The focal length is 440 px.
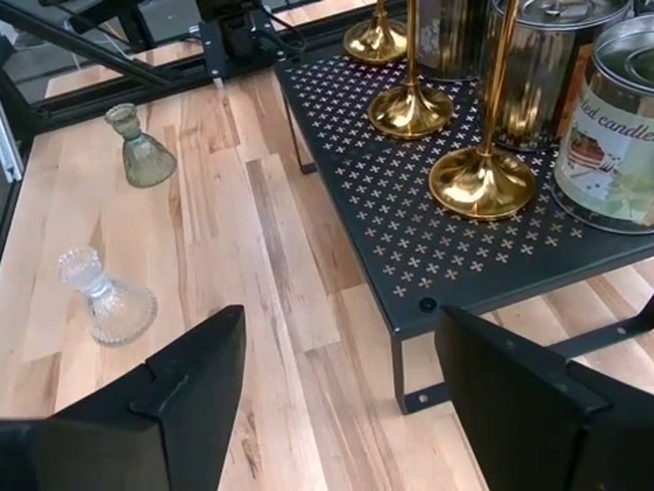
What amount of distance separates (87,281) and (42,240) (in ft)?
0.705

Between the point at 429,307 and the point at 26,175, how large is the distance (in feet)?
2.090

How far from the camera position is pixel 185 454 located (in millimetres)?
65

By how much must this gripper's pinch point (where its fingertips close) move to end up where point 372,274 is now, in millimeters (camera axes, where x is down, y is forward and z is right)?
(-2, 157, 22)

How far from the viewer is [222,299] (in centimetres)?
43.7

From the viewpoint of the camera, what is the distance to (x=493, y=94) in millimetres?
255

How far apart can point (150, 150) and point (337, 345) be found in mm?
357

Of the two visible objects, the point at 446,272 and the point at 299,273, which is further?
the point at 299,273

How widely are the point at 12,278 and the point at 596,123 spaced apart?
578mm

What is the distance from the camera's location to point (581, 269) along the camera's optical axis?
0.252 meters

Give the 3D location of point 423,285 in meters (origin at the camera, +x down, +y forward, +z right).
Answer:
(0.023, 0.257, 0.055)

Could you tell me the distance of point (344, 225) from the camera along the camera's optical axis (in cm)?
29.8

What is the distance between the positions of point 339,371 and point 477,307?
16.4 centimetres

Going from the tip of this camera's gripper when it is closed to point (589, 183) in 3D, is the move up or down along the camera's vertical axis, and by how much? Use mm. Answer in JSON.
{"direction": "up", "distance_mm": 54}

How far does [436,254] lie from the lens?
269 millimetres

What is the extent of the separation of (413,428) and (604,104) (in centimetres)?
24.9

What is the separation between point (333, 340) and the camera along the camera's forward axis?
39.4 centimetres

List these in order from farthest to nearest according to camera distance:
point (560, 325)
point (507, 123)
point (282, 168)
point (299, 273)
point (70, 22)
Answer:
point (70, 22), point (282, 168), point (299, 273), point (560, 325), point (507, 123)

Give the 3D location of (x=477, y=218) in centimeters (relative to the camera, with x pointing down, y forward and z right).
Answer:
(-1.6, 28.0, 9.4)

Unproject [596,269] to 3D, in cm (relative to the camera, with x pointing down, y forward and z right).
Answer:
(1.4, 25.4, 15.1)

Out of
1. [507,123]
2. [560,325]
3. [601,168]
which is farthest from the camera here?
[560,325]

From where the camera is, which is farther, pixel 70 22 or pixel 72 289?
pixel 70 22

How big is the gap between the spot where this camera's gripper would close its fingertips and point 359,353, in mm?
283

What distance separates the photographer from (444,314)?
0.335 ft

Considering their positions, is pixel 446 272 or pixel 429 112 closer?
pixel 446 272

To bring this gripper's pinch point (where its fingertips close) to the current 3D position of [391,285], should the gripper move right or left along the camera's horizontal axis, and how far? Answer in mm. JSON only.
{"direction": "right", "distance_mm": 32}

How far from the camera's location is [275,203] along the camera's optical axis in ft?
1.678
